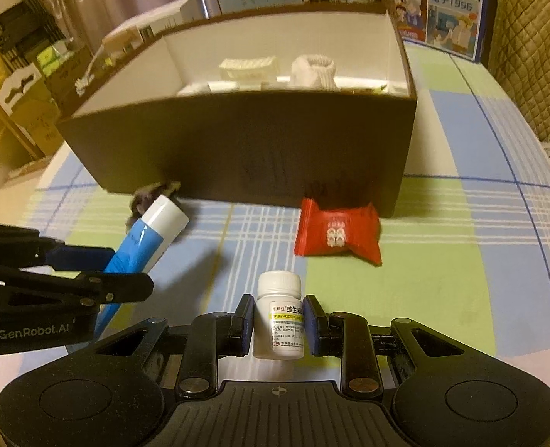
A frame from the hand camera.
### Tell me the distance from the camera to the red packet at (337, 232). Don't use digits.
Twenty-one centimetres

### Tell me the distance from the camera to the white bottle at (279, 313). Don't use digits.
Thirteen centimetres

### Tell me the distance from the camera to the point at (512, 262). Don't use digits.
Eighteen centimetres

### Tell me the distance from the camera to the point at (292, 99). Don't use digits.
Sixteen centimetres

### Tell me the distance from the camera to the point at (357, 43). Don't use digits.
Thirty-two centimetres

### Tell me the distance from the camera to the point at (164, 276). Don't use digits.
Twenty-four centimetres

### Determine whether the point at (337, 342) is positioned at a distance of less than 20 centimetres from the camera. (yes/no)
Yes

